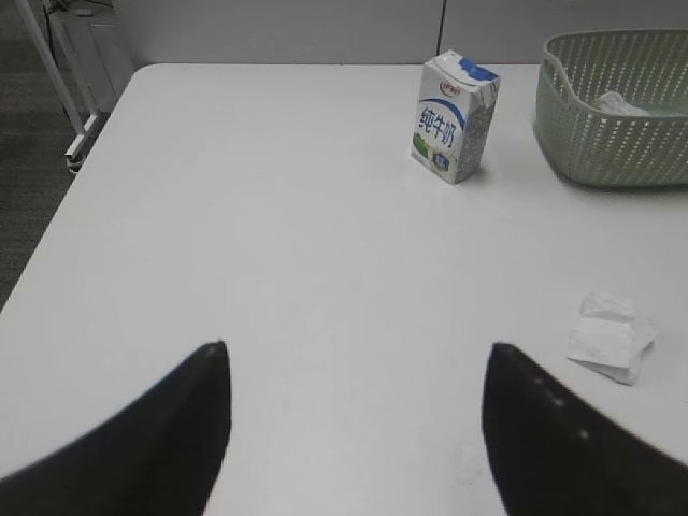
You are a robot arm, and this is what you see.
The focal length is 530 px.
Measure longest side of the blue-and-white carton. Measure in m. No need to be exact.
0.11 m.
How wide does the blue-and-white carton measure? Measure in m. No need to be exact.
0.07 m.
